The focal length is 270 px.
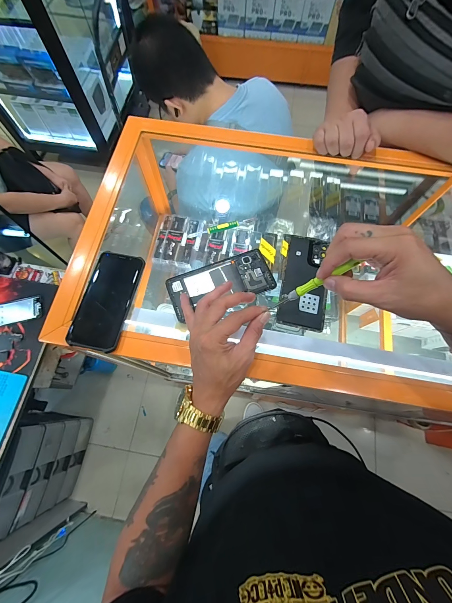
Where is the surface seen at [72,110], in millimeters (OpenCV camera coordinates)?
(-900, -1116, 1552)

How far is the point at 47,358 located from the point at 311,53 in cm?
247.5

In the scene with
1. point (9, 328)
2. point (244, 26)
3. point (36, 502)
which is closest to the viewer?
point (9, 328)

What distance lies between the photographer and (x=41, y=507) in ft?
3.346

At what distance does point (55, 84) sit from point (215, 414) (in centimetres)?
185.2

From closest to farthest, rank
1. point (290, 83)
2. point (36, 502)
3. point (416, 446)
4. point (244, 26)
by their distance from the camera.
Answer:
point (36, 502)
point (416, 446)
point (244, 26)
point (290, 83)

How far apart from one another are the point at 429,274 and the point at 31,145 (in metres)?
2.345

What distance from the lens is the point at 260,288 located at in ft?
1.327

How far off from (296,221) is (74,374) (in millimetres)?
1063

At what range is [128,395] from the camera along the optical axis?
1.380 meters

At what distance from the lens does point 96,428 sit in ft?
4.300

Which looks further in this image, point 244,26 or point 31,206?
point 244,26

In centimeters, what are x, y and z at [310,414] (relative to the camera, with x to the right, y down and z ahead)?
(40.4, 53.8, 126.3)

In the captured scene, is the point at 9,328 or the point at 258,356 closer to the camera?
the point at 258,356

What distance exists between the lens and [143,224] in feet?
2.380

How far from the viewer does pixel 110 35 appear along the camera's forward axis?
5.489 ft

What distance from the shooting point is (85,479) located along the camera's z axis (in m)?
1.231

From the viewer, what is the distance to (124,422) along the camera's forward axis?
4.410ft

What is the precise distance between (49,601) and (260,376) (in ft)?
3.059

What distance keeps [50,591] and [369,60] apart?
4.795ft

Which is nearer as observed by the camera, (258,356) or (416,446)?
(258,356)

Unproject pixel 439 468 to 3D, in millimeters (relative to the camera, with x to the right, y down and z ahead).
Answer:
(1001, 783, 1243)

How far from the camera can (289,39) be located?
1848mm
